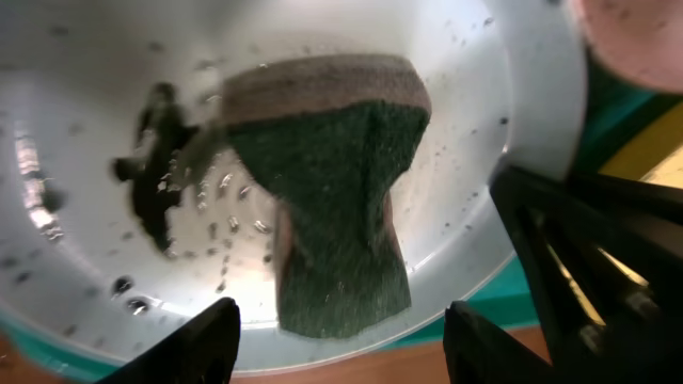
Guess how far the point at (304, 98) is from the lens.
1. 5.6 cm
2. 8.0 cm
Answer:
2
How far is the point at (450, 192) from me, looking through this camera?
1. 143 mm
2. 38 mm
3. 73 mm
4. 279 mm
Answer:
1
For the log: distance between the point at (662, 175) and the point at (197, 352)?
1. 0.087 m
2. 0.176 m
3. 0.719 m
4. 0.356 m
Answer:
2
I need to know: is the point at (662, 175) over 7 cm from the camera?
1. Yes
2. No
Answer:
1
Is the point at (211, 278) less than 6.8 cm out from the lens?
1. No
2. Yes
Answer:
1
